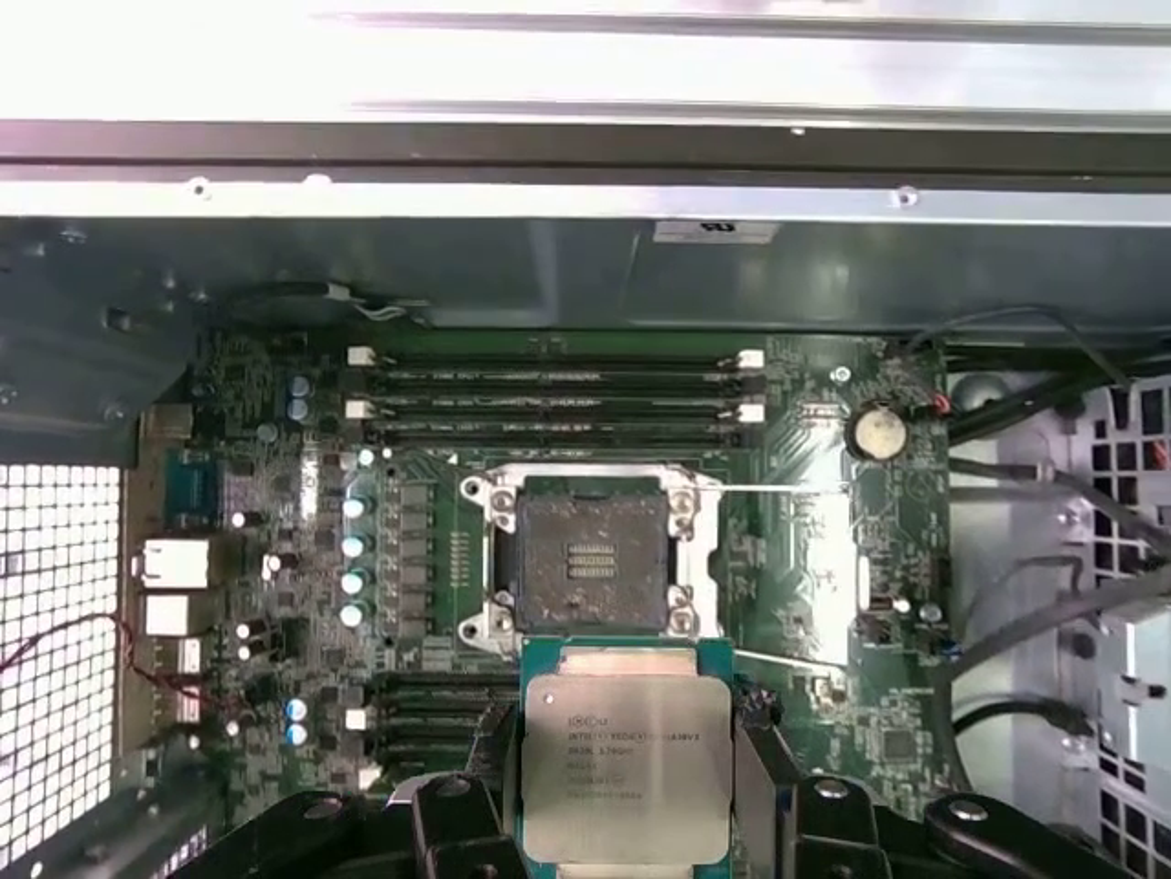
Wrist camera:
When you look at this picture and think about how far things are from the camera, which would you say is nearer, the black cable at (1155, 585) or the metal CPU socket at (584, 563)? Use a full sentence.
Checking the black cable at (1155, 585) against the metal CPU socket at (584, 563), the one with less depth is the black cable.
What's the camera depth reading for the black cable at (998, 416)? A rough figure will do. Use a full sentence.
The black cable at (998, 416) has a depth from the camera of 30 cm.
